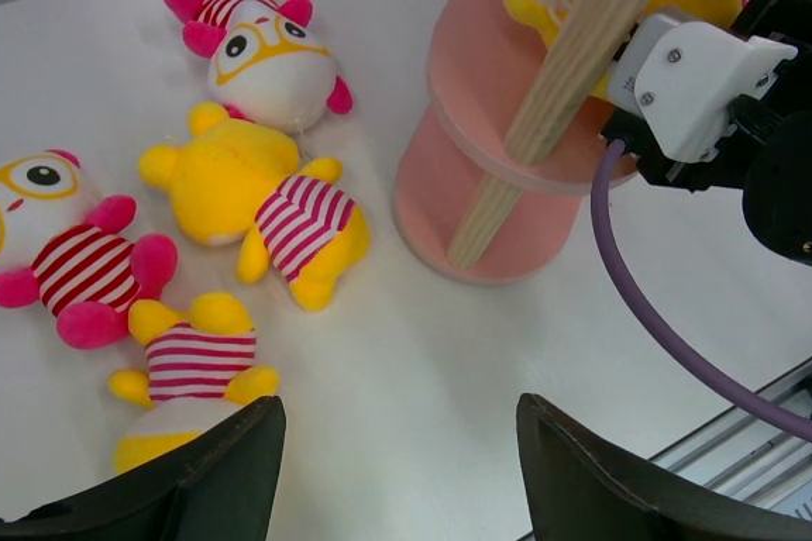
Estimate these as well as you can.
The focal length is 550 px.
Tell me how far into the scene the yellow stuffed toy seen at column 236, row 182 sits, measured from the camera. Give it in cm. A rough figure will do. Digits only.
45
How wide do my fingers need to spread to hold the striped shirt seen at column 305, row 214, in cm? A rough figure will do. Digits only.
8
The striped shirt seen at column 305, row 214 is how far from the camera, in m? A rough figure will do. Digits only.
0.44
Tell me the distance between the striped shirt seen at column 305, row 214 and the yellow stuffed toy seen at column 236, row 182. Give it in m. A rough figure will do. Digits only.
0.06
